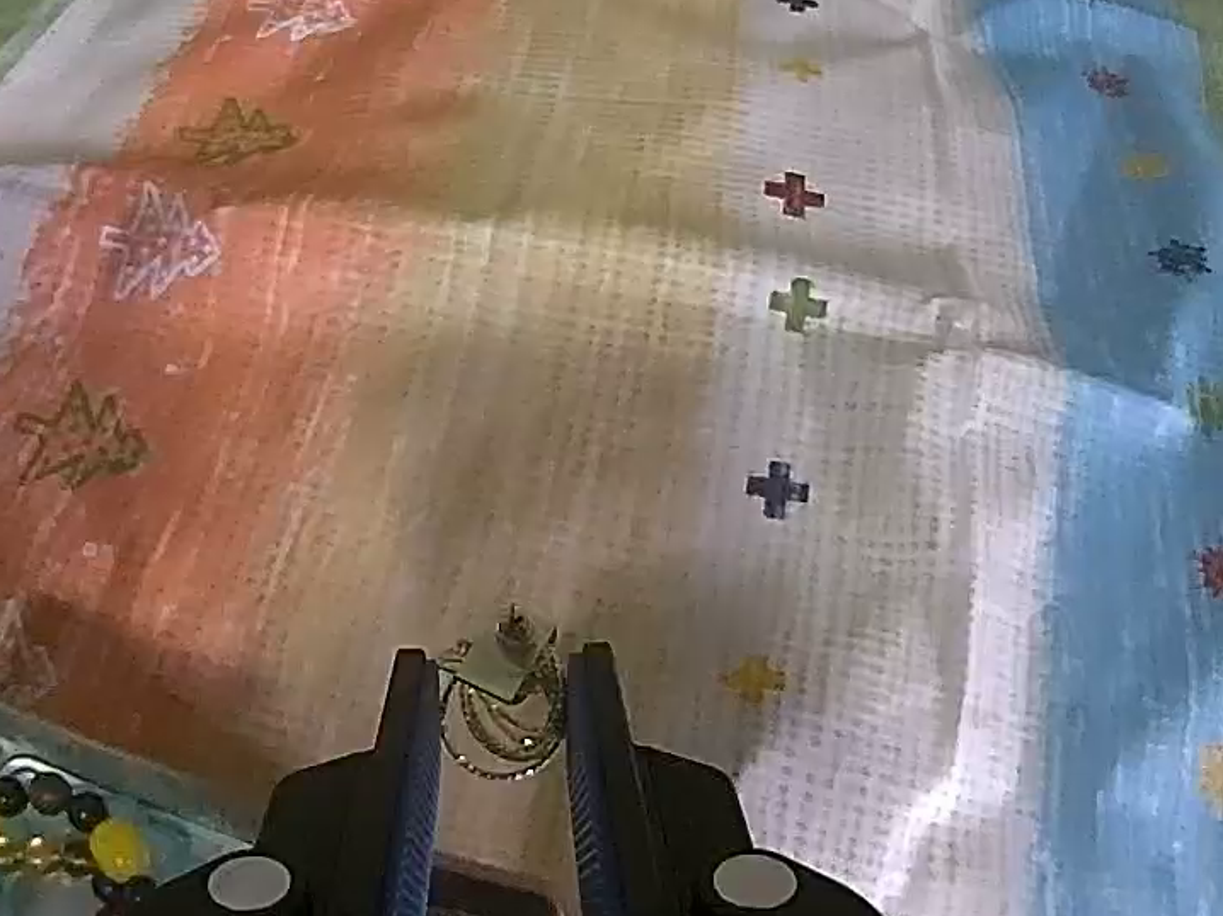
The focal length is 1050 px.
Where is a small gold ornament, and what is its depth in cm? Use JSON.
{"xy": [498, 712], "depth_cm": 24.2}
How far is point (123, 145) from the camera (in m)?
0.341
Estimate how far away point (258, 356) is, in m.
0.296
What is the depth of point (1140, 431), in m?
0.276
